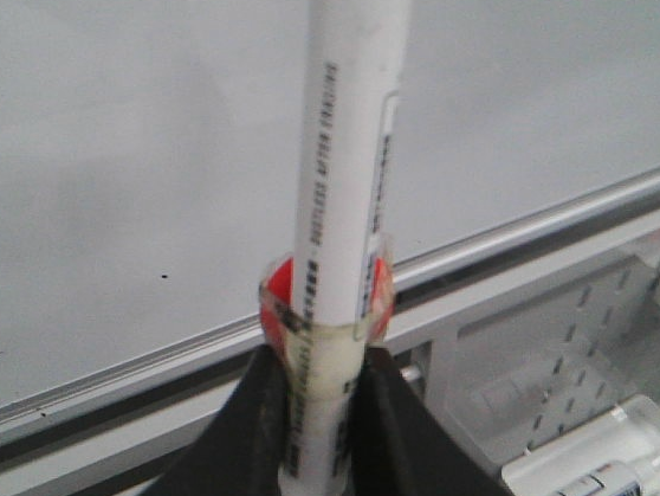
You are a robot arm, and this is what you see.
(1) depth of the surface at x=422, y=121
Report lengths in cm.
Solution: 25.2 cm
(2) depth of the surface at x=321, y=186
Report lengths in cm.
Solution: 9.3 cm
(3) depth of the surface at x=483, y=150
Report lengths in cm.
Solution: 28.0 cm
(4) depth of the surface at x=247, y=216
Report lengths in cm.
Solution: 24.1 cm
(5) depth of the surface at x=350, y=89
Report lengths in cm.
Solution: 8.6 cm
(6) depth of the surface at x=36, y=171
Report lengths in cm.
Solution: 18.7 cm
